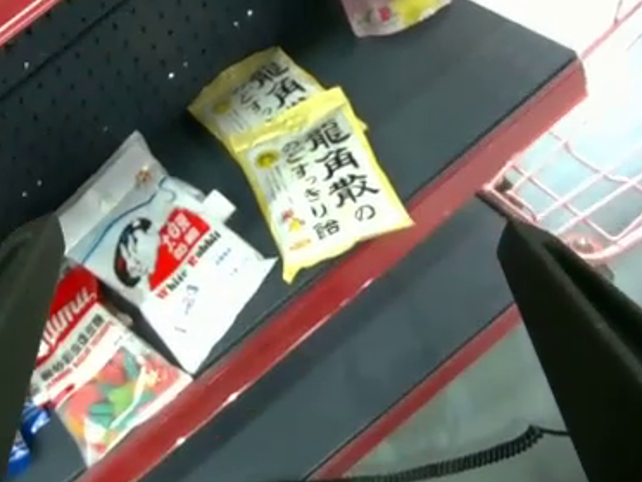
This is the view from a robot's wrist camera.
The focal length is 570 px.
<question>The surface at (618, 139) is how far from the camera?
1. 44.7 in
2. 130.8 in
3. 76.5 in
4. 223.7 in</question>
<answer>1. 44.7 in</answer>
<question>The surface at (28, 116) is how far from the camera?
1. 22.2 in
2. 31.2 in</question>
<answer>1. 22.2 in</answer>
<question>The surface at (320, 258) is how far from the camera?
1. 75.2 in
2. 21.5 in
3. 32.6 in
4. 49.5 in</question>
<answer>2. 21.5 in</answer>
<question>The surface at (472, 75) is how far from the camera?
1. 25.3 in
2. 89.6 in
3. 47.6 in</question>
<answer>1. 25.3 in</answer>
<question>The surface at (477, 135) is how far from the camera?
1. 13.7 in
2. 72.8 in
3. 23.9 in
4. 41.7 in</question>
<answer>3. 23.9 in</answer>
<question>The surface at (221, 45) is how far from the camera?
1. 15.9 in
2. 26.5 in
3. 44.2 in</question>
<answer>2. 26.5 in</answer>
